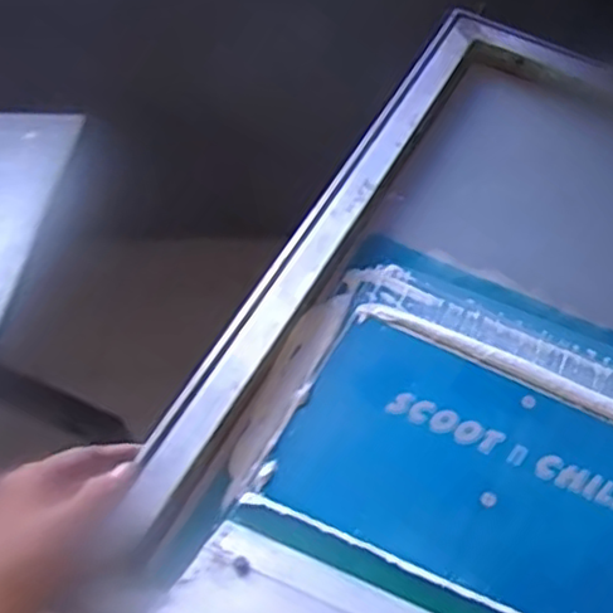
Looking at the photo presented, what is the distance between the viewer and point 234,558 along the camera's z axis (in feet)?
1.638

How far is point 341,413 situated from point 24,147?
0.672 m

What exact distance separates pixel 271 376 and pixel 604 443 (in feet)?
0.859

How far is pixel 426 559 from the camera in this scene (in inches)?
20.45

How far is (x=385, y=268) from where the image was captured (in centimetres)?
65.5

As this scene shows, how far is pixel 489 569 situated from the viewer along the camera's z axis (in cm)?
51.1

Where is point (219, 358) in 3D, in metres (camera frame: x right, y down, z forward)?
(-0.058, 0.038, 0.584)

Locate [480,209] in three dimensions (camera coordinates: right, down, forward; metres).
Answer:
(0.159, -0.088, 0.678)

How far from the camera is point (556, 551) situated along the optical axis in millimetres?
514

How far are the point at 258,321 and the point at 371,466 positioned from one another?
0.461 ft

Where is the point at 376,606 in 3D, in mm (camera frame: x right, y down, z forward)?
(46, 190, 481)

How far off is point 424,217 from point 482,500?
0.843 feet

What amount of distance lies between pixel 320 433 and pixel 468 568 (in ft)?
0.478

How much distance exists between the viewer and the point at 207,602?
47.5 cm

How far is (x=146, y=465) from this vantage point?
0.546 meters

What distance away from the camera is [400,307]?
2.075ft

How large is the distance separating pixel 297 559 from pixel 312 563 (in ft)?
0.033

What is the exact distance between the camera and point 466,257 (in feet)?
2.187
